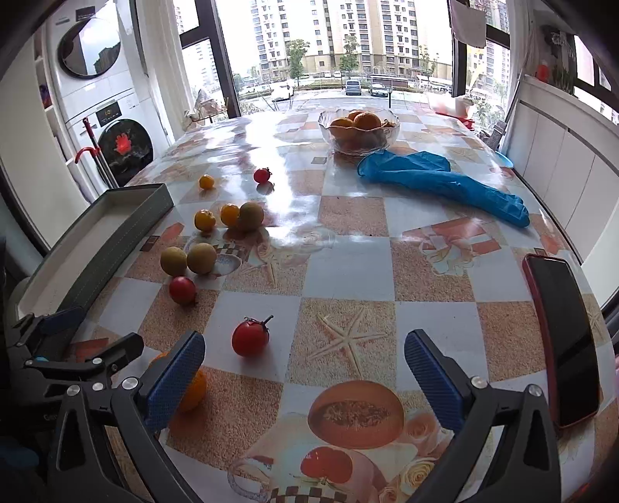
The camera is separated from the blue glove seen at x=445, y=184 by 8.4 in.
The depth gap between the stemmed tomato seen at x=250, y=339 and the farther point x=296, y=286 is 1.8 in.
Seen from the camera, of point x=205, y=302 and point x=347, y=65 the further one is point x=347, y=65.
The distance between the camera and point x=237, y=102 comes out to 59.8 in.
Of point x=401, y=294 and point x=351, y=65, the shallower in depth is point x=401, y=294.
The picture puts point x=250, y=432 at a depth of 4.2 in.
